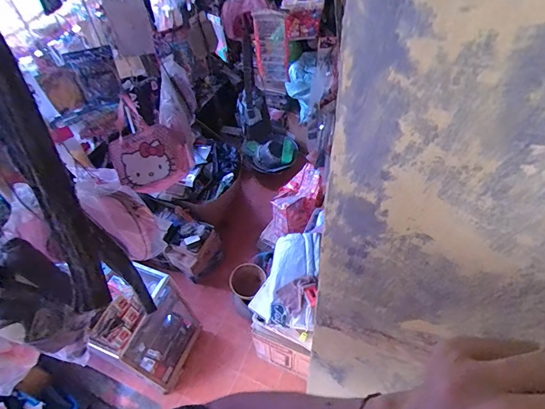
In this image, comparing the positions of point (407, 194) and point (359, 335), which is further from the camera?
point (359, 335)

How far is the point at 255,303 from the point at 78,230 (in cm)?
127.4

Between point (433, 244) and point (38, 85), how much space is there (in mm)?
2145

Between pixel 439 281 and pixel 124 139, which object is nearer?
pixel 439 281

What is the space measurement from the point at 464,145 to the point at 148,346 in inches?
89.30

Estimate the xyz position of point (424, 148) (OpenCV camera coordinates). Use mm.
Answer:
(58, -22, 138)

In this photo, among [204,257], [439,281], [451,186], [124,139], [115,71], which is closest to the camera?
[451,186]

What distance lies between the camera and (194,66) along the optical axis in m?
2.099

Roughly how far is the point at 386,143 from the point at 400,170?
0.015 meters

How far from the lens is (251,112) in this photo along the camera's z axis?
6.563 feet

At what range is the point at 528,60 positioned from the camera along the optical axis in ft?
0.335

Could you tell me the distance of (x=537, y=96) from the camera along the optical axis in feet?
0.353

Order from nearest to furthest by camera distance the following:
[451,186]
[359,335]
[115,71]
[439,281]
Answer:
[451,186] < [439,281] < [359,335] < [115,71]

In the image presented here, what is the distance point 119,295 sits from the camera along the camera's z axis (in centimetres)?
169.9

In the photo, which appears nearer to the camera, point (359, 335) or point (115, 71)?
point (359, 335)

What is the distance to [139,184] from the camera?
1.368 meters

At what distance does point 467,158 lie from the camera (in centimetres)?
13.4

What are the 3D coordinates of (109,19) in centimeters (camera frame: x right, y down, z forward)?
(-80.9, -91.5, 178.2)

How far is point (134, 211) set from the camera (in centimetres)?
114.6

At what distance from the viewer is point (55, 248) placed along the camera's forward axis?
44.13 inches

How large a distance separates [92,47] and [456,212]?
1.952m

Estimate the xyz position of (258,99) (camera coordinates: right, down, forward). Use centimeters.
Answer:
(-7.4, -57.3, 196.8)

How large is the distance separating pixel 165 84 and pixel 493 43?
58.35 inches
